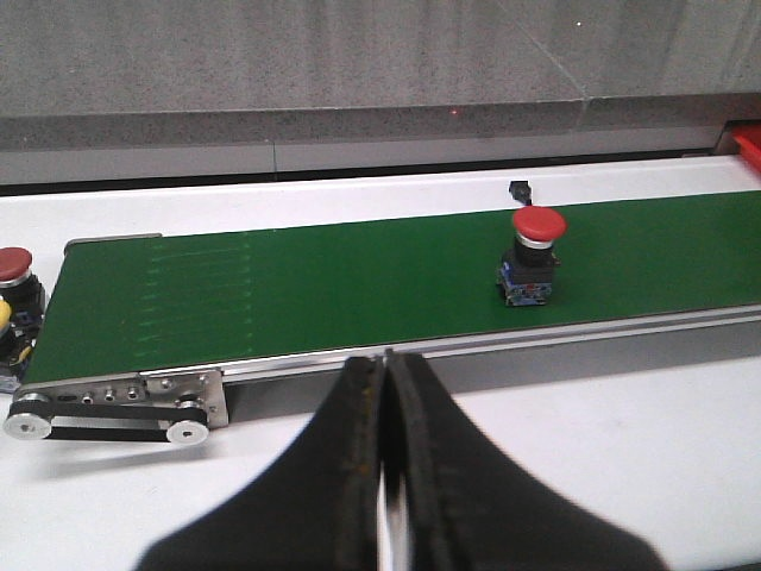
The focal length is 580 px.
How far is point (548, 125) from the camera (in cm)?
70.4
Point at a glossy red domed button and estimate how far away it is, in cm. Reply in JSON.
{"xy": [538, 223], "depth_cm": 43.3}
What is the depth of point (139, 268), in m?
0.474
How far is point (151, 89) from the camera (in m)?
0.654
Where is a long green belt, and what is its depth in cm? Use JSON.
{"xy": [144, 303], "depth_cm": 44.5}
